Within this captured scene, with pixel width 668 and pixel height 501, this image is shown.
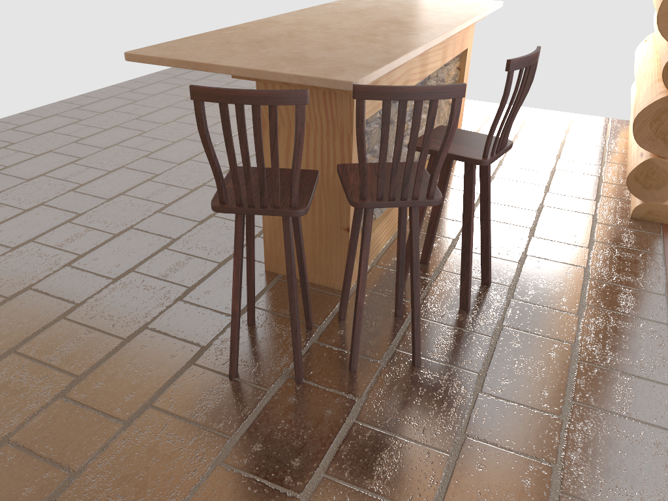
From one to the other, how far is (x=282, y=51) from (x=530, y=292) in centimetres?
188

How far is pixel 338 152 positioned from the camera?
2883mm

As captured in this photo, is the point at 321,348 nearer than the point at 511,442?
No

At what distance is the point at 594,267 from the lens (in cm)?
355

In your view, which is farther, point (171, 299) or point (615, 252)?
point (615, 252)

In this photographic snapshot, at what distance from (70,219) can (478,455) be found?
3095 millimetres

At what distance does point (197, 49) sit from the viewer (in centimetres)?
282

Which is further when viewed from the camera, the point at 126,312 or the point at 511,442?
the point at 126,312

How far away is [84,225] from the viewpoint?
3903mm

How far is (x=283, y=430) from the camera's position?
2.36 meters

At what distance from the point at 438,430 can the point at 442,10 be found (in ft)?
10.4

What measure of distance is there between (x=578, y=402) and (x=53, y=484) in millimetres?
2150

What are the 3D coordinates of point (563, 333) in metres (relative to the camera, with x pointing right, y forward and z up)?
(1.18, 2.96, -0.43)

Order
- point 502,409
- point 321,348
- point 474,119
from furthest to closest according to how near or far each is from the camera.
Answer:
point 474,119 > point 321,348 > point 502,409

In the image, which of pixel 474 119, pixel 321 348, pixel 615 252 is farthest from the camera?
pixel 474 119

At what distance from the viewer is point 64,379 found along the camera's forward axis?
2601 mm

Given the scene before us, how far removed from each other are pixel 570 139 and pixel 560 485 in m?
4.26

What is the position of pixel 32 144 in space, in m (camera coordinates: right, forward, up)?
(-2.74, 5.26, 0.96)

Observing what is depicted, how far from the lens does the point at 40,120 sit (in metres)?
5.88

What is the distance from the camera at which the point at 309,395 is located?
2540 mm

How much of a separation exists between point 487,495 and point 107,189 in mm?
3529

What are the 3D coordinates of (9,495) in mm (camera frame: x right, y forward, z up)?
(-1164, 2076, -879)

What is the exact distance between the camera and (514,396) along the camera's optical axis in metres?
2.56
